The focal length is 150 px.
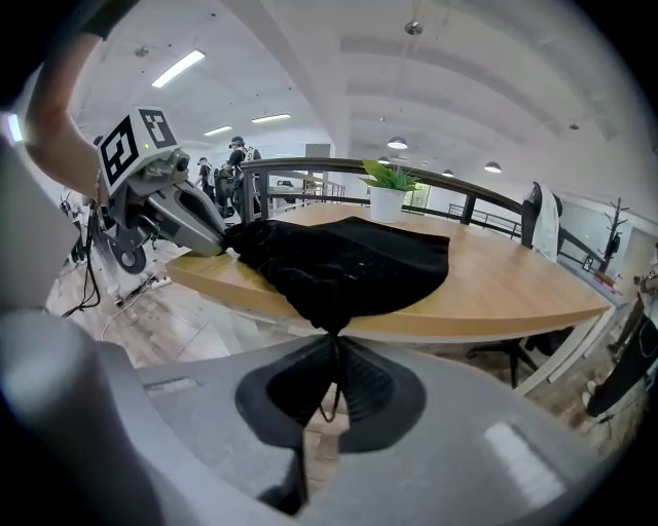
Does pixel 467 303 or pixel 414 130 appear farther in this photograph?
pixel 414 130

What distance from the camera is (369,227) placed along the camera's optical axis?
315 mm

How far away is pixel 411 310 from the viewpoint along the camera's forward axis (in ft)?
0.370

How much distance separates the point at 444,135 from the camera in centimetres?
380.7

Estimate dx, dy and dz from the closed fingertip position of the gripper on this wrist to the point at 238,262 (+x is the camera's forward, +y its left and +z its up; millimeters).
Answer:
(55, 101, 48)

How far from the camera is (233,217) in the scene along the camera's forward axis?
112.71 inches

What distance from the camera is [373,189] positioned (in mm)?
418

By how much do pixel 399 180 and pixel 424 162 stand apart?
23.994 ft

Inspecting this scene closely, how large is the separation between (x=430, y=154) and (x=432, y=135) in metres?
1.140

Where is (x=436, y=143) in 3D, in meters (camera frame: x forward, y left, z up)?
(4.375, -3.866, 4.292)

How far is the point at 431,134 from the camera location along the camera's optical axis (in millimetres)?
3985

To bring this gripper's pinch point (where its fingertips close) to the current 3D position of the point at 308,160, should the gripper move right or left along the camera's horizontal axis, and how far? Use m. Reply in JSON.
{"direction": "left", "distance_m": 0.140}

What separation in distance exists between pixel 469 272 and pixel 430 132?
6.474m

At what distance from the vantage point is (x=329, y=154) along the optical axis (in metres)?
4.661

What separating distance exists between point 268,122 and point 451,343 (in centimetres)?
623.9

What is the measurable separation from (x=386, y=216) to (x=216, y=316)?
1.484ft

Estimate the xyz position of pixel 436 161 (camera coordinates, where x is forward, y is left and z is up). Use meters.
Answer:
(5.241, -4.381, 4.080)

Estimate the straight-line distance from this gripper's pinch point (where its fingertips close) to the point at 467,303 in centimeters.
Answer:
13.9

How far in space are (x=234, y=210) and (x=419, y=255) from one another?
331.0 cm

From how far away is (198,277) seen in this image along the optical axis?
0.134 m

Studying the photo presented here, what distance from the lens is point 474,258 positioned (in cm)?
24.0

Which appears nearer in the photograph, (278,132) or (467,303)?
(467,303)

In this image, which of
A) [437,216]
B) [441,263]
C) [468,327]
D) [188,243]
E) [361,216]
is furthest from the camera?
[437,216]

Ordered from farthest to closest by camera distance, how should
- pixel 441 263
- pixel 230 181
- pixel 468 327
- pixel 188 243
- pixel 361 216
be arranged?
1. pixel 230 181
2. pixel 361 216
3. pixel 441 263
4. pixel 188 243
5. pixel 468 327

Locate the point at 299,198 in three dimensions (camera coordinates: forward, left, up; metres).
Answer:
(1.002, 0.224, 0.402)
